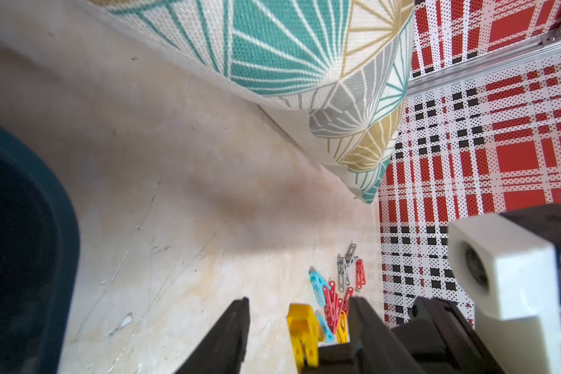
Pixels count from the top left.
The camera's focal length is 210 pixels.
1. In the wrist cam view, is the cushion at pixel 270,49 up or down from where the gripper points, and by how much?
up 9.8 cm
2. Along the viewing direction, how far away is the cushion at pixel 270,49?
11.4 cm
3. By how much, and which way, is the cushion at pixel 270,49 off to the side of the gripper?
left 1.5 cm
